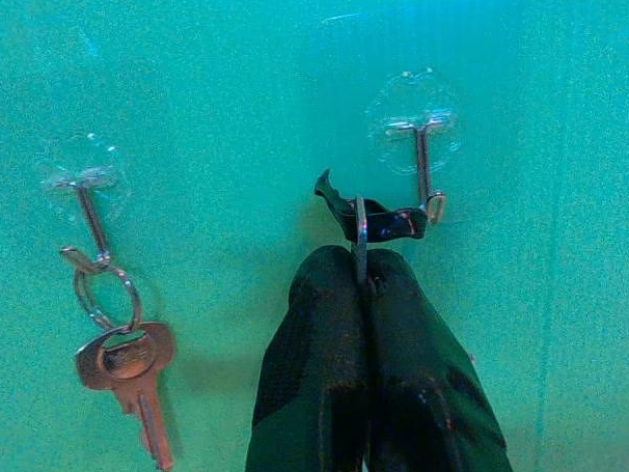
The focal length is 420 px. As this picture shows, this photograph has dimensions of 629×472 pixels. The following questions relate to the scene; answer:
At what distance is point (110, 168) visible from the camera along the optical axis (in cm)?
11.4

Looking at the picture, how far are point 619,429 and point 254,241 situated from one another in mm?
136

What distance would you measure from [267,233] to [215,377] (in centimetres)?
5.3

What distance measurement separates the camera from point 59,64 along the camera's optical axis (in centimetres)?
10.7

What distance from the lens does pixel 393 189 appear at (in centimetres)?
11.2

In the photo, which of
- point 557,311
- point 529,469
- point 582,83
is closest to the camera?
point 582,83

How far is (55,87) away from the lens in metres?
0.11

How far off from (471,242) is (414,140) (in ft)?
0.11

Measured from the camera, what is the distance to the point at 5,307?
130 millimetres

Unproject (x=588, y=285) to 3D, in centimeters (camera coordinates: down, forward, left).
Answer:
(1.5, 12.1, -8.0)

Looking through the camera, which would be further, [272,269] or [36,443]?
[36,443]

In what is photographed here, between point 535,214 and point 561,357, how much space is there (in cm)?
5.0

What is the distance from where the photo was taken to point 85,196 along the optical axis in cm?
11.6

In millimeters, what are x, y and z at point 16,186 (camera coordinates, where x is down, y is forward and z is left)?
(-14, 116, 82)

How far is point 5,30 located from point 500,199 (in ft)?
0.43

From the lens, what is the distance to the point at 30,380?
13.9 cm

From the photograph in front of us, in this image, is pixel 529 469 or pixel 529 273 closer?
pixel 529 273

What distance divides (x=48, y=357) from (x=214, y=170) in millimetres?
84

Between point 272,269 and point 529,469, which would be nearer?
point 272,269

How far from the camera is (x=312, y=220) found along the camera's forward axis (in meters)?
0.12

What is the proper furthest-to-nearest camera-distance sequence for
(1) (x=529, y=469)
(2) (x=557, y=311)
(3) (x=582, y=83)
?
(1) (x=529, y=469)
(2) (x=557, y=311)
(3) (x=582, y=83)

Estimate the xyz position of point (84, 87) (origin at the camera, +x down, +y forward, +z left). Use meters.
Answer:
(-0.038, 0.108, 0.059)

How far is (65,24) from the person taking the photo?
0.10 metres
